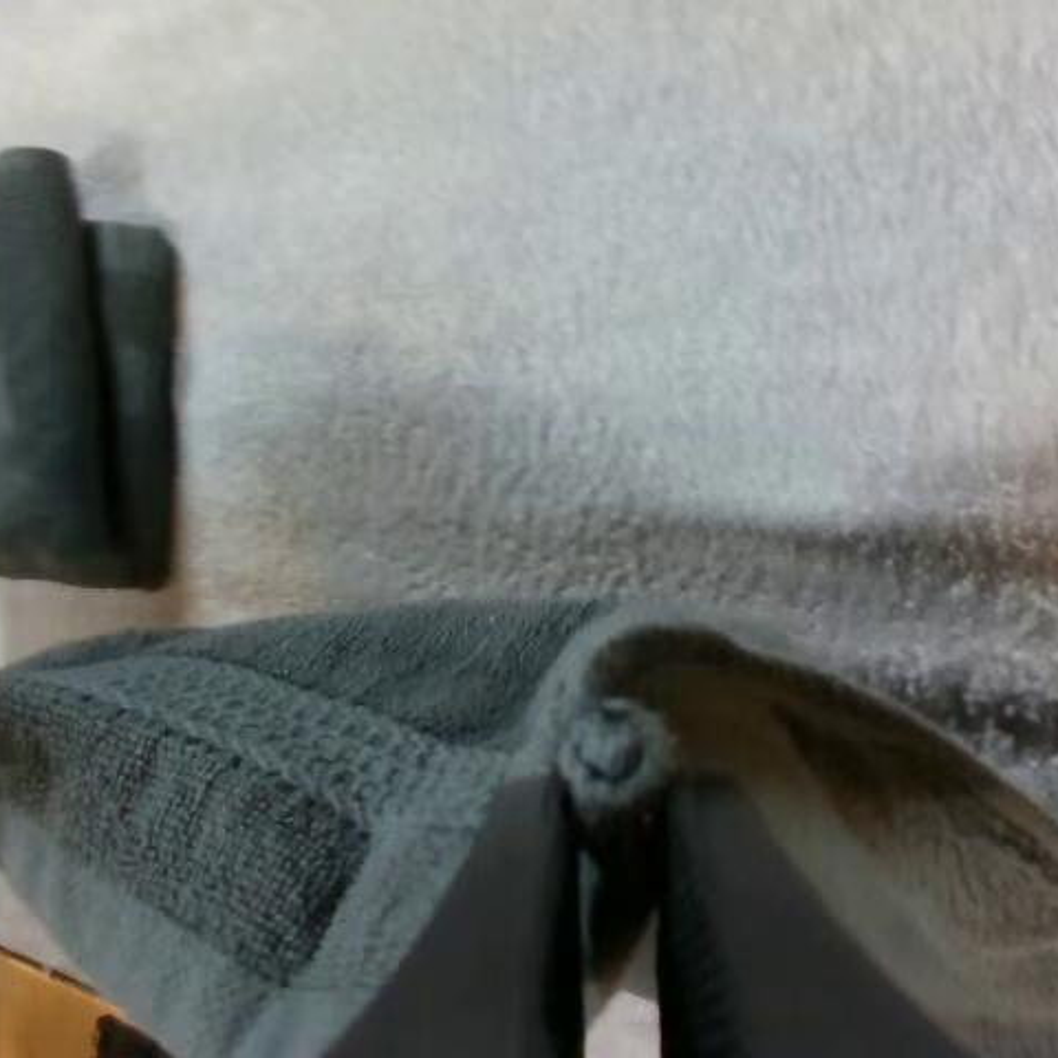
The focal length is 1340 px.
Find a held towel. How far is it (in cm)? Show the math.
Position in the image: (23, 375)
Endpoints: (6, 577), (23, 148)
Size in the image = √((23 - 6)² + (577 - 148)²) = 429 px
Real size ≈ 16.9 cm
Depth = focal length × real size / size in the image = 1340 × 16.9 / 429 = 52.8 cm
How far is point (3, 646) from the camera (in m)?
0.65
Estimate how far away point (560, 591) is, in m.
0.42
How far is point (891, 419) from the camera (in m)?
0.35
